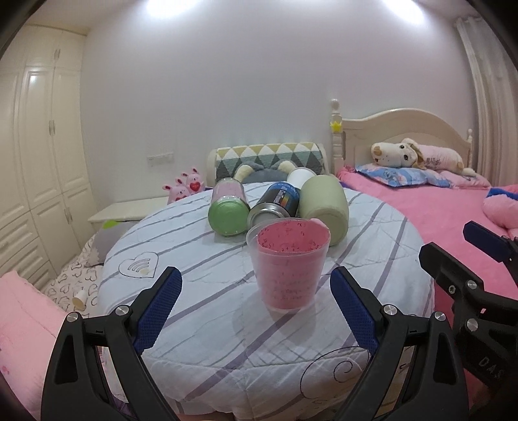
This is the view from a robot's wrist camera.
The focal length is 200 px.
### Which side of the green-bottomed jar at x=228, y=205, left or right in the camera view, faces away from the pale green cylinder at x=323, y=202?
left

### If the camera moved only as far as the pale green cylinder at x=323, y=202 is away, would it still fall short of the cup at x=288, y=265?
no

### When the pale green cylinder at x=323, y=202 is spotted before the green-bottomed jar at x=228, y=205 during a straight side-to-side glance across the photo, toward which side, right or left, is the glance moving?
left

